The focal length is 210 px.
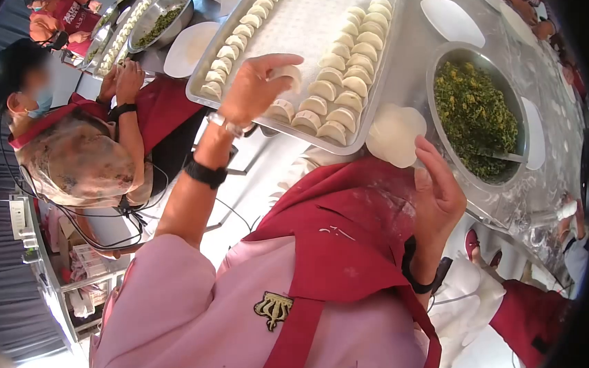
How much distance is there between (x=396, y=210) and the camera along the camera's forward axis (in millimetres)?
426

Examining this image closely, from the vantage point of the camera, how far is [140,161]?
44.6 centimetres

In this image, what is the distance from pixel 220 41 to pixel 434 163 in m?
0.51

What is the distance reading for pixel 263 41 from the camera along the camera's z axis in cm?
41.0

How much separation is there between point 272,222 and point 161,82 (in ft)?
2.18

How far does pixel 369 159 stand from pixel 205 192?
1.205 feet

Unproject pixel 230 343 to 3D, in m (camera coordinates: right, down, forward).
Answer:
(-0.046, 0.124, 0.124)

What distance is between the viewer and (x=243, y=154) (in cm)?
106.4

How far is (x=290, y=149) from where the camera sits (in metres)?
0.92

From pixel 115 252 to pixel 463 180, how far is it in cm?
88.6

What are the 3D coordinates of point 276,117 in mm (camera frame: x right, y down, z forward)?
(-33, -124, 381)

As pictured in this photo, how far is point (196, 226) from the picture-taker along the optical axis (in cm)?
27.6

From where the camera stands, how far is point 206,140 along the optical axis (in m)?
0.24

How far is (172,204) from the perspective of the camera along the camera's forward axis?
25.0cm

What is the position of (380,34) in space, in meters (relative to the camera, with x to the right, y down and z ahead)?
(0.193, -0.314, 0.341)

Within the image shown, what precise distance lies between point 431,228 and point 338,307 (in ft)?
0.46

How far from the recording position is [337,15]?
38.8cm
